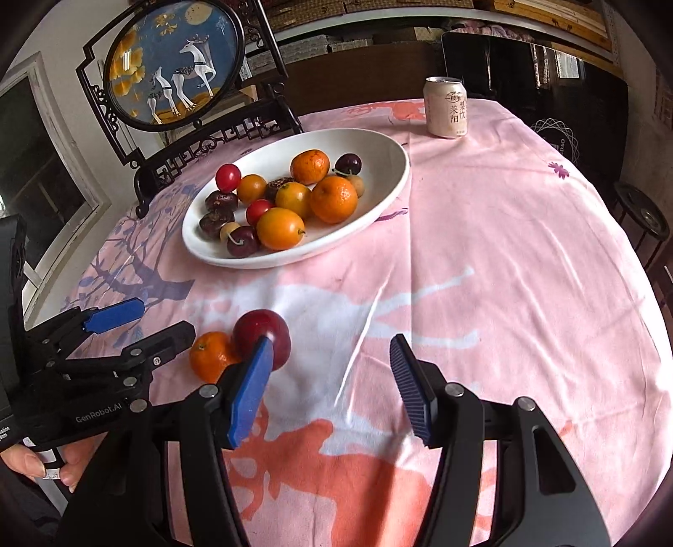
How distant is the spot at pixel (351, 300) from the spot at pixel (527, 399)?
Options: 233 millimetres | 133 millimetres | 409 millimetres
133 millimetres
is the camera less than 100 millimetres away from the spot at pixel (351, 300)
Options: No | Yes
No
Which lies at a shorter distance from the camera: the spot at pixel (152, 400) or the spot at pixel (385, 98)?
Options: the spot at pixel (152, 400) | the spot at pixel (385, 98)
the spot at pixel (152, 400)
